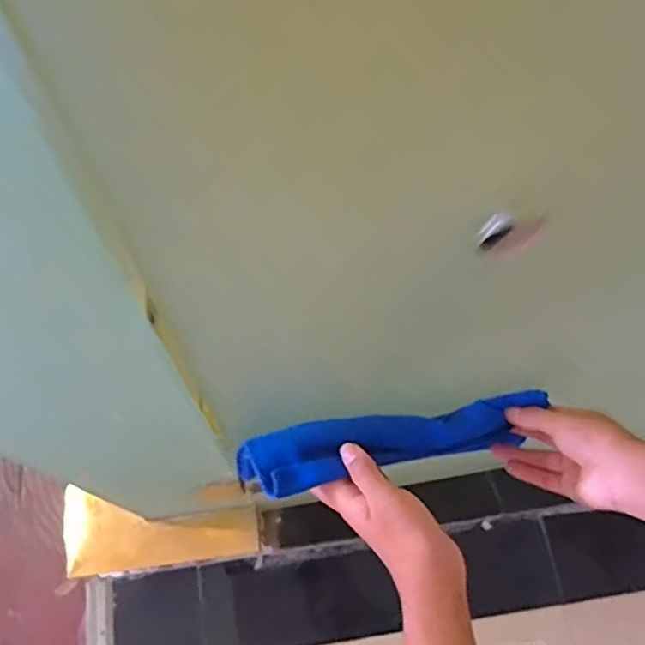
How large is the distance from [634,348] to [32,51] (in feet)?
1.964

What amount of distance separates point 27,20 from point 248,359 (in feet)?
1.225

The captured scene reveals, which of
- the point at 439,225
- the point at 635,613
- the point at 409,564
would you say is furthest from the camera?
the point at 635,613

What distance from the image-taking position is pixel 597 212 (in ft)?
1.619

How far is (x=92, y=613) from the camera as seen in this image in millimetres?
1025

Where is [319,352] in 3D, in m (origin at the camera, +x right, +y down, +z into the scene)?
(-0.003, 0.031, 0.619)

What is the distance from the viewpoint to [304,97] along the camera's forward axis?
0.563 meters

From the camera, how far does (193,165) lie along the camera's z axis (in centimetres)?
60.1

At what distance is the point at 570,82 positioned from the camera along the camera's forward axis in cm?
44.6

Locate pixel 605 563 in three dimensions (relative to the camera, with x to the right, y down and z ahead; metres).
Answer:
(0.493, 0.422, 1.074)

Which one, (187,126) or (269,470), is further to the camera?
(187,126)

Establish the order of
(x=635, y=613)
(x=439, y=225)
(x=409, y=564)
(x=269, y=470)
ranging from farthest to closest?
(x=635, y=613) → (x=439, y=225) → (x=269, y=470) → (x=409, y=564)

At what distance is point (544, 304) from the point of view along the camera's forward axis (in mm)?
552

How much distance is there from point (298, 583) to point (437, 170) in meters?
0.779

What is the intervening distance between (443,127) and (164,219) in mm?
282

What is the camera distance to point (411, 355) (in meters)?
0.608

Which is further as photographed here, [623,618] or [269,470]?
[623,618]

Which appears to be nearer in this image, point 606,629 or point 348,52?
point 348,52

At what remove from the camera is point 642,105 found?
0.422m

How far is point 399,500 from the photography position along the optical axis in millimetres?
456

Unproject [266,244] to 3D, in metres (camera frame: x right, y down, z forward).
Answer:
(-0.056, -0.078, 0.615)

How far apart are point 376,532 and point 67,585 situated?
28.44 inches

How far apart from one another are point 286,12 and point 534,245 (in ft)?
0.966
